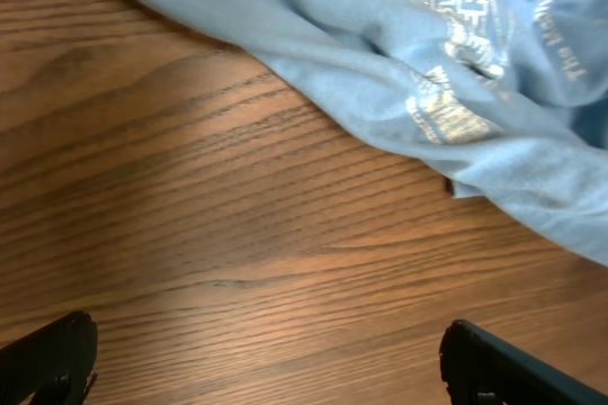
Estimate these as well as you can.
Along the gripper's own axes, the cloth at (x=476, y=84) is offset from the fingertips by 10.6 centimeters right, 4.5 centimeters up and 12.4 centimeters forward.
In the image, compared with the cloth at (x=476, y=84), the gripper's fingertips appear lower.
